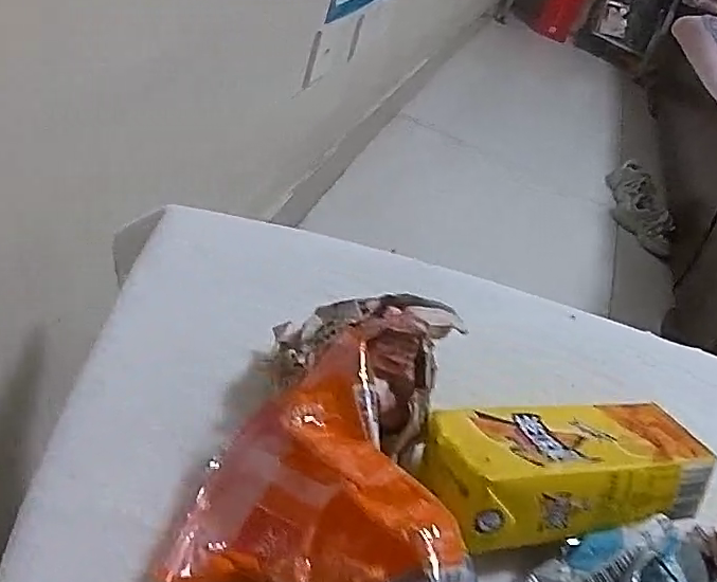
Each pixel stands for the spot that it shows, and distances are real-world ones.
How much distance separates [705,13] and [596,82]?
0.549 metres

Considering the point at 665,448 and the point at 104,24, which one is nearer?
the point at 665,448

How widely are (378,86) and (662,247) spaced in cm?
72.0

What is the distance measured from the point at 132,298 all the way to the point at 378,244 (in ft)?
2.836

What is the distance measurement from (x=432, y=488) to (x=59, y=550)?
15.6cm

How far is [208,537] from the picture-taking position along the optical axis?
0.225 m

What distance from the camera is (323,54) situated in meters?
0.920

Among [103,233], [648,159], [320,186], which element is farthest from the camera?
[648,159]

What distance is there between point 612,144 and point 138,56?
5.469 ft

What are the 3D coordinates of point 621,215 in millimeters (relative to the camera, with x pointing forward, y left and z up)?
(1465, -611, 205)

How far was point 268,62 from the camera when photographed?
29.90 inches

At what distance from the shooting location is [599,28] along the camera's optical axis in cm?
254.9

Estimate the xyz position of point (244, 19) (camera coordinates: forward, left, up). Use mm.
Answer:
(642, 120, 293)

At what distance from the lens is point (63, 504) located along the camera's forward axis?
0.780 ft

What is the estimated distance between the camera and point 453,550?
188 millimetres

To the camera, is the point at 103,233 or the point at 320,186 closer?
the point at 103,233

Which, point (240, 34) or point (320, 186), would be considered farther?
point (320, 186)

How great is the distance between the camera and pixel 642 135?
2005 mm

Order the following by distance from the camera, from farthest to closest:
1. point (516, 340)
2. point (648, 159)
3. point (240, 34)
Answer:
point (648, 159) > point (240, 34) > point (516, 340)

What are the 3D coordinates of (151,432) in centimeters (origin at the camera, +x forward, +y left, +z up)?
(27.2, 9.1, -5.9)

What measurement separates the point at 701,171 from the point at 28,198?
4.633 ft

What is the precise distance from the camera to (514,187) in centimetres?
145.7

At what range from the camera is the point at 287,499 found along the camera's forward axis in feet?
0.717
